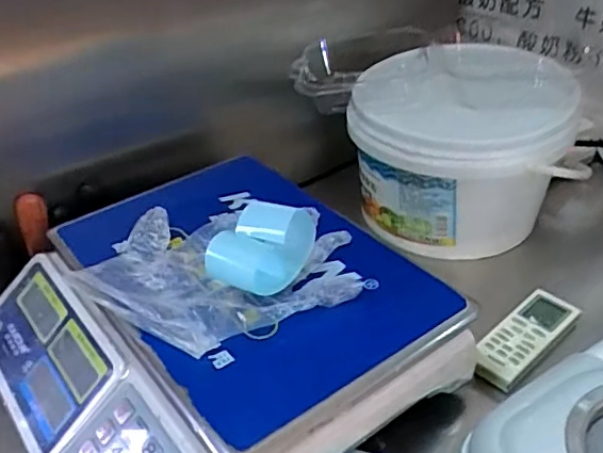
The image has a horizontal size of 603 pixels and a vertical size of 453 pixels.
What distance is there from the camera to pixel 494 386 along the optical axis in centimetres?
53.1

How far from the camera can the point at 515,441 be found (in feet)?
1.47

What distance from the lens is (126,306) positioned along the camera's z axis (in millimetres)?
435

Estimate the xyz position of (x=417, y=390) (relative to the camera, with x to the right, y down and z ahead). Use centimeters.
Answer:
(8.7, 12.5, 45.9)

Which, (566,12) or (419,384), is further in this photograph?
(566,12)

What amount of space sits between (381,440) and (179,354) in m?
0.19

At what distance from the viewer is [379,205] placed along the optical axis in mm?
690

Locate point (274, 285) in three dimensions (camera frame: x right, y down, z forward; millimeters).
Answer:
(-22, 47, 474)

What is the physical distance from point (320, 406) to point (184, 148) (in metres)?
0.46

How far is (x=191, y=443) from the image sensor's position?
1.262 feet

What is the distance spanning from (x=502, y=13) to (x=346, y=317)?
21.27 inches

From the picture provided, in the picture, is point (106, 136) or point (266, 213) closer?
point (266, 213)

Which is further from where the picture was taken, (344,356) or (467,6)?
(467,6)

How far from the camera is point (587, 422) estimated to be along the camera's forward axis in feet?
1.51

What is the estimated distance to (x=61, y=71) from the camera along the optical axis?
923mm

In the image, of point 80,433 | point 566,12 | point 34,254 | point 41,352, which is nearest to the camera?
point 80,433

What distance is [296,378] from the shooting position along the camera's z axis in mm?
451

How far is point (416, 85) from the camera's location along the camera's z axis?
61.3 cm

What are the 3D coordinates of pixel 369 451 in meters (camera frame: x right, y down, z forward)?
(0.054, 0.179, 0.476)

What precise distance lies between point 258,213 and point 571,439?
28.8 centimetres

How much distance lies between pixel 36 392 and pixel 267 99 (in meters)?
0.64

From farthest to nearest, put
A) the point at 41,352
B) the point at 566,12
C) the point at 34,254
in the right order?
the point at 566,12 > the point at 34,254 > the point at 41,352

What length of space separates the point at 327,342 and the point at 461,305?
10.5 cm
